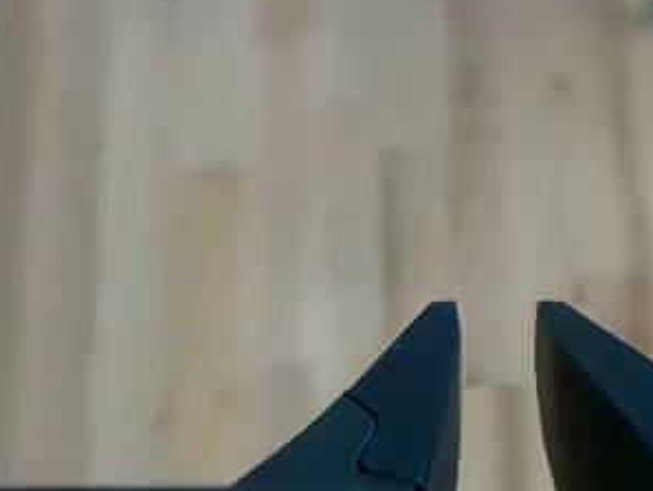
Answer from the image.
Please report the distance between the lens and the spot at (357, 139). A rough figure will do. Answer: Looks like 0.48 metres.
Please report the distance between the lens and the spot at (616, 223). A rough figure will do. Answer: Looks like 0.45 metres.
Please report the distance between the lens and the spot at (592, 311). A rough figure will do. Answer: Looks like 0.45 metres.
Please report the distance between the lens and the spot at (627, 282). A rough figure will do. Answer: Looks like 0.45 metres.
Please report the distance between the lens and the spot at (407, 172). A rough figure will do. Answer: Looks like 0.47 metres.
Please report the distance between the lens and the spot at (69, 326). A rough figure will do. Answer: Looks like 0.47 metres.
